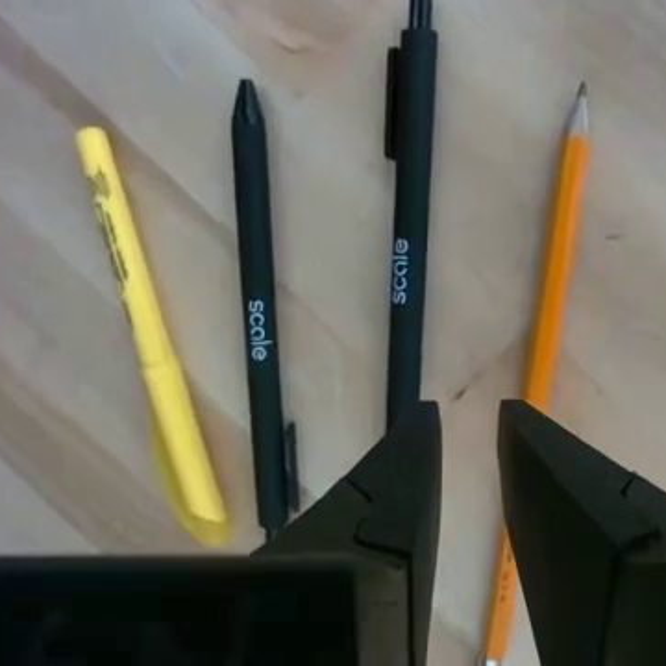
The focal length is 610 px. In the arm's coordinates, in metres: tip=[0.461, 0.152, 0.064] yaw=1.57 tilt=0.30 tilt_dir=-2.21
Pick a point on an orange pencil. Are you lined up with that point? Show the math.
Orange pencil: pixel (548, 278)
Going straight down, the gripper lands at: (519, 352)
Offset right in the image ≈ 0.008 m
Offset up in the image ≈ 0.022 m
Image right, in the arm's axes = (cos(yaw), sin(yaw)) = (cos(1.57), sin(1.57)) = (0.001, 1.000)
Image up, in the arm's axes = (-sin(yaw), cos(yaw)) = (-1.000, 0.001)
Move = offset right × image right + offset up × image up = 0.008 × (0.001, 1.000) + 0.022 × (-1.000, 0.001) = (-0.022, 0.008) m
Target = tip + move = (0.461, 0.152) + (-0.022, 0.008) = (0.439, 0.160) m
Length of the move = √((-0.022)² + 0.008²) = 0.023 m
Lined up (within 0.02 m)? 0.023 ≥ 0.02, so no
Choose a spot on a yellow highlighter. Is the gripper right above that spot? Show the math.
Yellow highlighter: pixel (152, 352)
Going straight down, the gripper lands at: (519, 352)
Offset right in the image ≈ -0.114 m
Offset up in the image ≈ -0.003 m
Image right, in the arm's axes = (cos(yaw), sin(yaw)) = (cos(1.57), sin(1.57)) = (0.001, 1.000)
Image up, in the arm's axes = (-sin(yaw), cos(yaw)) = (-1.000, 0.001)
Move = offset right × image right + offset up × image up = -0.114 × (0.001, 1.000) + (-0.003) × (-1.000, 0.001) = (0.003, -0.114) m
Target = tip + move = (0.461, 0.152) + (0.003, -0.114) = (0.464, 0.038) m
Length of the move = √(0.003² + (-0.114)²) = 0.114 m
Lined up (within 0.02 m)? 0.114 ≥ 0.02, so no
